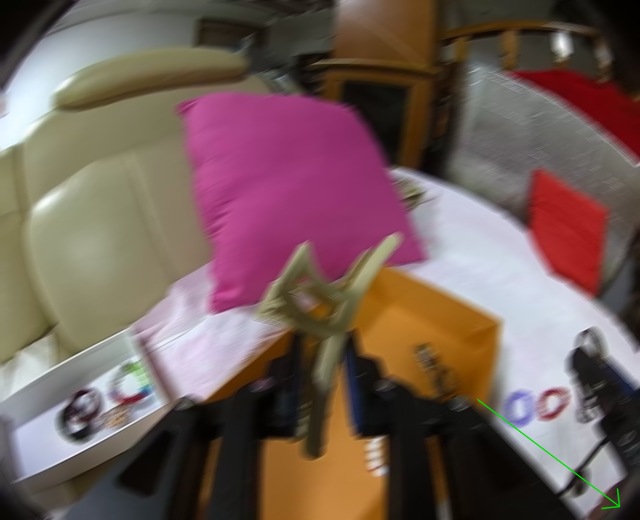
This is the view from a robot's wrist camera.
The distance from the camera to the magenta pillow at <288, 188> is 29.7 cm.
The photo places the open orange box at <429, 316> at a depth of 30.4 cm.
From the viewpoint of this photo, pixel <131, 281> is 27.6 cm away.
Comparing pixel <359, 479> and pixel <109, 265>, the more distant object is pixel <109, 265>.
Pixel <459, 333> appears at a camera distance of 28.5 cm.
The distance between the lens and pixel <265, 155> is 29.2 cm.
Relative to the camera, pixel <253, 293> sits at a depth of 30.9 cm.
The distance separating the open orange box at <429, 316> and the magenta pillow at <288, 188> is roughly 25.1 cm.
